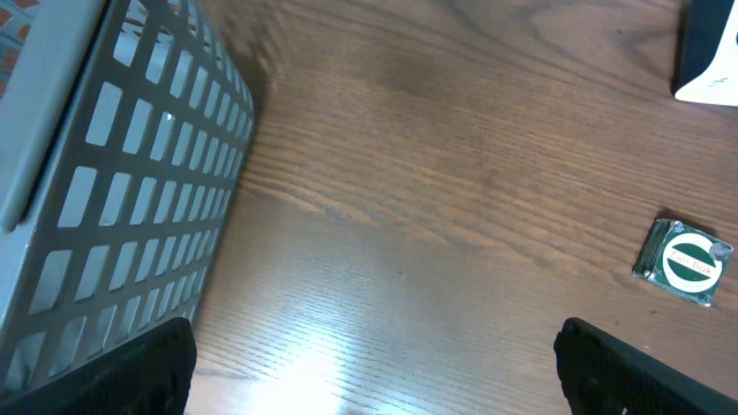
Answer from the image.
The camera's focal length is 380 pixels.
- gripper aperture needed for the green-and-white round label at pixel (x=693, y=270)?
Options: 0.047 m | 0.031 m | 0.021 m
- 0.047 m
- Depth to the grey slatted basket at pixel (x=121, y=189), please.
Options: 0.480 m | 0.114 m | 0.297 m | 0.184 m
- 0.184 m
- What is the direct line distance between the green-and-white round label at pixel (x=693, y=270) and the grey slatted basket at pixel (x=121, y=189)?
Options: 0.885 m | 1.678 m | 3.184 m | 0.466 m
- 0.466 m
